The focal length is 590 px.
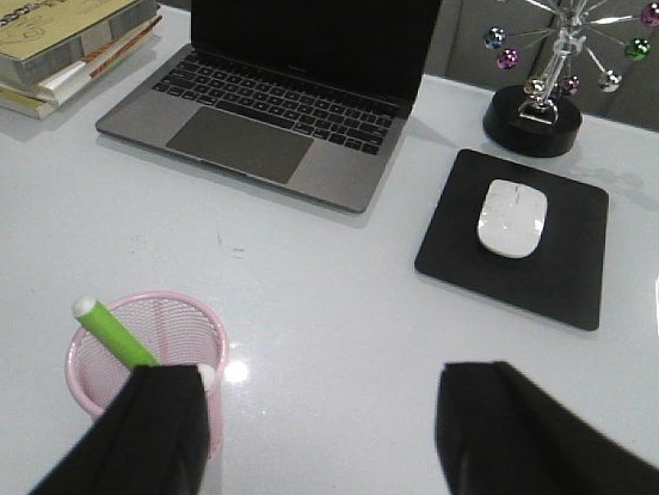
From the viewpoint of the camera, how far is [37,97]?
62.6cm

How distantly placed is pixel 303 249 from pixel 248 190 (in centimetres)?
9.5

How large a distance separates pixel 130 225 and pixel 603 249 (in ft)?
1.477

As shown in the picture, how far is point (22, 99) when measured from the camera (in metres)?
0.625

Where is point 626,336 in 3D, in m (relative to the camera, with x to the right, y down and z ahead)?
(0.251, 0.075, 0.512)

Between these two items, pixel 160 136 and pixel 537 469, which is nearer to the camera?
pixel 537 469

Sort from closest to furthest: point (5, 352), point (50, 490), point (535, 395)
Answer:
point (50, 490) → point (535, 395) → point (5, 352)

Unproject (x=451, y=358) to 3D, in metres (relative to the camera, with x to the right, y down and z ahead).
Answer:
(0.098, 0.089, 0.476)

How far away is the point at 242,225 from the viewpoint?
0.554 m

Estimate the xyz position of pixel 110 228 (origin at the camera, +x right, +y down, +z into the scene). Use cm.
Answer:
(-20.0, -1.7, 53.2)

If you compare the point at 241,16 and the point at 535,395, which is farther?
the point at 241,16

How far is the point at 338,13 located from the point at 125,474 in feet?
2.197

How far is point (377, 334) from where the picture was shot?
0.483 metres

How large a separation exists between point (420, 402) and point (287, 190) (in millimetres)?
253

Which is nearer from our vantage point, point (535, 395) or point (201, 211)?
point (535, 395)

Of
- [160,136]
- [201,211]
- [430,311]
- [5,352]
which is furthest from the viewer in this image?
[160,136]

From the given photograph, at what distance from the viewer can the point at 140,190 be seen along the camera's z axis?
0.571 metres

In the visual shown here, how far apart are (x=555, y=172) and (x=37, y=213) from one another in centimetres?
53.9

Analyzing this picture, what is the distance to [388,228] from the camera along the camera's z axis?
1.878 ft

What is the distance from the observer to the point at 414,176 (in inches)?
25.01

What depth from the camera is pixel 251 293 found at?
498 millimetres

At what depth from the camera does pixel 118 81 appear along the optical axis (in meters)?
0.698

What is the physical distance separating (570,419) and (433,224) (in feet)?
1.631
